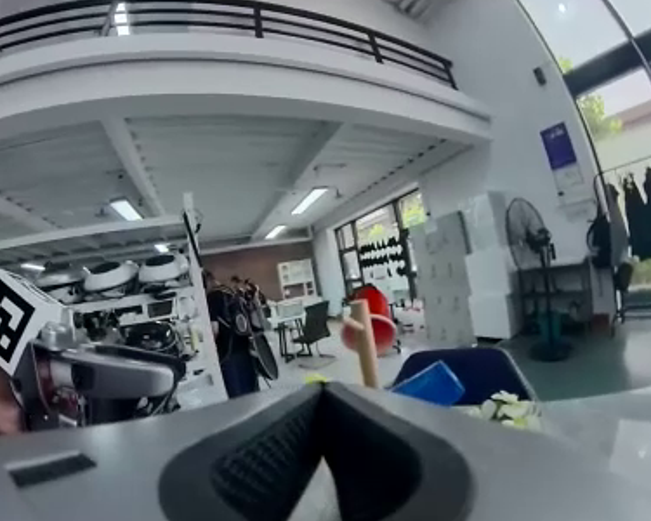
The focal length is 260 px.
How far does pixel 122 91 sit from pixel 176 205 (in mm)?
2818

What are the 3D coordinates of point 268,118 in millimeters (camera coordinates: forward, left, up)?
(2267, 551, 1344)

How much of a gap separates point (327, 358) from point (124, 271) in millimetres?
3332

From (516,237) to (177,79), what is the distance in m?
3.472

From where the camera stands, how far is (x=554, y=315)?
1923 millimetres

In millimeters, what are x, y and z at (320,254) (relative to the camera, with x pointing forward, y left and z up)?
(5296, 106, 122)

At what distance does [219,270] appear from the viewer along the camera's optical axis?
192.18 inches

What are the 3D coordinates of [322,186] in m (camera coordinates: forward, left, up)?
(3.570, 0.051, 1.036)

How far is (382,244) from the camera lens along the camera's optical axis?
490.1 centimetres

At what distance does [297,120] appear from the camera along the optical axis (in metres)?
2.385

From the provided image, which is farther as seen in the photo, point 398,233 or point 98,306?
point 398,233

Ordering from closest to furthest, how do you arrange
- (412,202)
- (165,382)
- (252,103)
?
(165,382)
(252,103)
(412,202)

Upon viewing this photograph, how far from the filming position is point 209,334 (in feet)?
4.613

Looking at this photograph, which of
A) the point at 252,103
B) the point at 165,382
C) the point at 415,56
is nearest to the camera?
the point at 165,382

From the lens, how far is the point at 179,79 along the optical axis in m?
1.355

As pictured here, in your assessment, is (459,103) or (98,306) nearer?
(98,306)

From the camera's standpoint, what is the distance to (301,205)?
4.122 metres

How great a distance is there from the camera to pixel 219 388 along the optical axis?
1398mm

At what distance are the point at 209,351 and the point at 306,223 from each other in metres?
3.862

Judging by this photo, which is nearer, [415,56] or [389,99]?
[389,99]

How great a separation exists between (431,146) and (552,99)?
5.741 ft

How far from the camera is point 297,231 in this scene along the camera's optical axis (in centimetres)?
529.7

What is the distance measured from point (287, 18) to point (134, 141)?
191.7 cm
